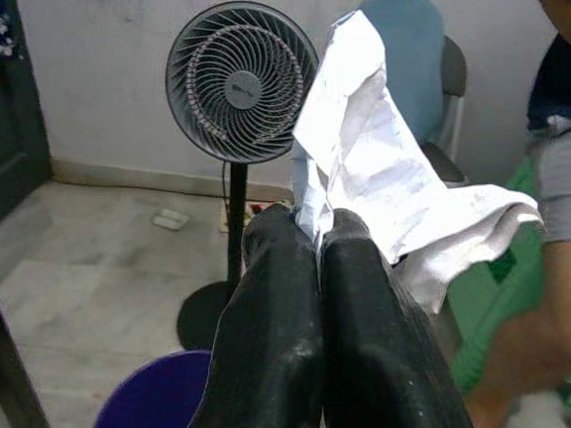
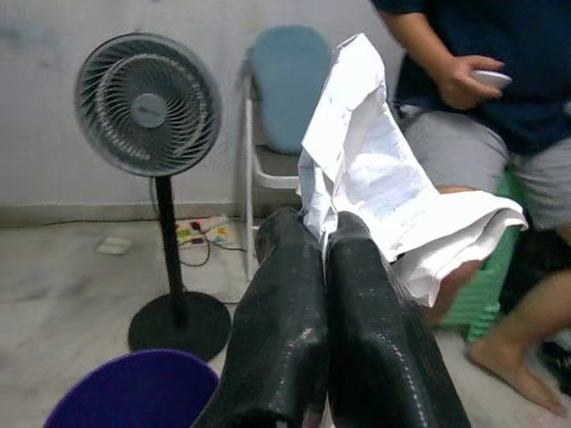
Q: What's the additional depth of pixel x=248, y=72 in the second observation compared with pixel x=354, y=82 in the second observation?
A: 118.5 centimetres farther.
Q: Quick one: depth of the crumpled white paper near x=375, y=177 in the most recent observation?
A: It's roughly 12.6 centimetres from the lens.
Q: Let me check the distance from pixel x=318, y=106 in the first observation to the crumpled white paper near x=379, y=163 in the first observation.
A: Around 4.2 centimetres.
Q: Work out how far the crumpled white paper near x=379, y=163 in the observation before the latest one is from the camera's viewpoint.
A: 12.5 centimetres or so.
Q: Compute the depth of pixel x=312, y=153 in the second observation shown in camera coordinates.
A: About 8.6 centimetres from the camera.
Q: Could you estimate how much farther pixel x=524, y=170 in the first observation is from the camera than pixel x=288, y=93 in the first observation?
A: by 24.9 centimetres
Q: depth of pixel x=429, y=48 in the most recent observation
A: It's 76.2 centimetres away.
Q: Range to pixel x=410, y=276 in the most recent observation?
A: About 11.6 centimetres from the camera.
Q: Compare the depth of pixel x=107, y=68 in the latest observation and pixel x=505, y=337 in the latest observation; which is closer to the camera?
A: Pixel x=107, y=68 in the latest observation is closest.
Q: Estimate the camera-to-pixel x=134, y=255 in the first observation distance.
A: Somewhere near 122.8 centimetres.
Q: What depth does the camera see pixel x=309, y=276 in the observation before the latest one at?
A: Pixel x=309, y=276 in the observation before the latest one sits about 6.5 centimetres away.
